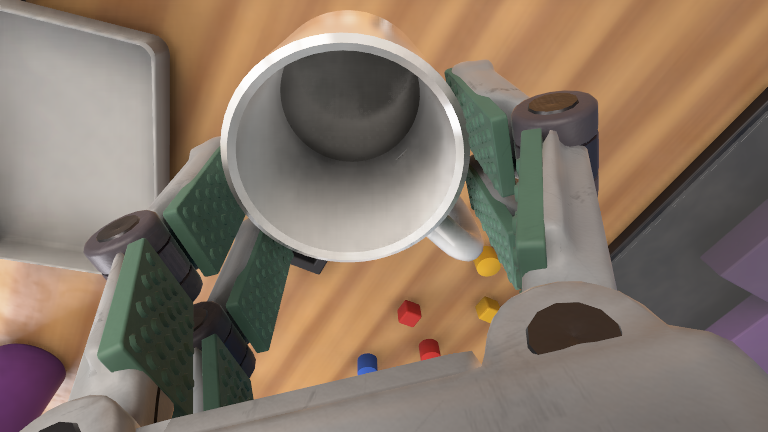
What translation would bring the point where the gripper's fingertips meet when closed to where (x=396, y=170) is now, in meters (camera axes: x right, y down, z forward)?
(0.012, -0.012, 0.041)

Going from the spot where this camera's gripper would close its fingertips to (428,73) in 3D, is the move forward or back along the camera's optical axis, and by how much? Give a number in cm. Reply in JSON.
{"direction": "back", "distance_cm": 2.4}

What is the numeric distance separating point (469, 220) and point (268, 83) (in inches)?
3.61

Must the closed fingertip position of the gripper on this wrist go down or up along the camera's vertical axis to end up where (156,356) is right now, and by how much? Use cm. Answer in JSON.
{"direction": "down", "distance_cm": 2.9}

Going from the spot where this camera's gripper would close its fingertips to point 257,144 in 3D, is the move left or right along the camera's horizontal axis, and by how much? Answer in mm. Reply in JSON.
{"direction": "left", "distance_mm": 34}

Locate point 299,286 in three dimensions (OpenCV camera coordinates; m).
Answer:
(-0.082, 0.069, 0.405)

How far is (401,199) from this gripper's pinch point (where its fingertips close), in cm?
2.6

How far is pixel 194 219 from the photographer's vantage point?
99 millimetres

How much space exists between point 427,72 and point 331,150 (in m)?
0.089

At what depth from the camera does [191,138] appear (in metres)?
0.321

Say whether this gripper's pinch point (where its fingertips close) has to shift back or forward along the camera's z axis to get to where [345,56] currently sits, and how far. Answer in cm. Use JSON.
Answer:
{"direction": "forward", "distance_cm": 3.7}

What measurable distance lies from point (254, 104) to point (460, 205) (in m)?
0.093

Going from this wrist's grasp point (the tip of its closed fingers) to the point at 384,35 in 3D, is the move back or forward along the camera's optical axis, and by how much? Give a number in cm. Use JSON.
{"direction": "back", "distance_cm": 2.0}

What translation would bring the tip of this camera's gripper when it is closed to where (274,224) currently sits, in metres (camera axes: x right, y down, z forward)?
(-0.027, 0.010, 0.000)

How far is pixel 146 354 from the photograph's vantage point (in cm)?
6.3

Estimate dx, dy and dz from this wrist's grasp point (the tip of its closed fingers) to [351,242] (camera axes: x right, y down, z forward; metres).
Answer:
(-0.004, 0.016, 0.011)

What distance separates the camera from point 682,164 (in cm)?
35.6

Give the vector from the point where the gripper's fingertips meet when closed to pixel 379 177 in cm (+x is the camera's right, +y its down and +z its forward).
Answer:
(0.5, -0.9, 4.4)

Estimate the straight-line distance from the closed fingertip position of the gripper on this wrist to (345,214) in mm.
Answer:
26

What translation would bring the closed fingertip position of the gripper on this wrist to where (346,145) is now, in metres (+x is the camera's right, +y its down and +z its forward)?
(-0.009, -0.024, 0.057)
